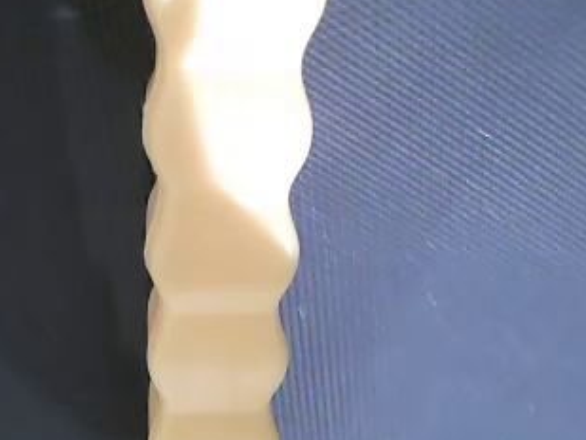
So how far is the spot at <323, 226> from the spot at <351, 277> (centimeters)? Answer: About 1.2 centimeters.
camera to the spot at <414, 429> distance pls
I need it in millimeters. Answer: I'd say 138 millimeters.
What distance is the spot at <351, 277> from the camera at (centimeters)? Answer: Approximately 12.5 centimeters.
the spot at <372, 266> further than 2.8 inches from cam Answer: yes
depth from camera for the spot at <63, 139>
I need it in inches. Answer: About 4.0 inches from the camera.
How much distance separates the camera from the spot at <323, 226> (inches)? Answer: The spot at <323, 226> sits about 4.7 inches away.
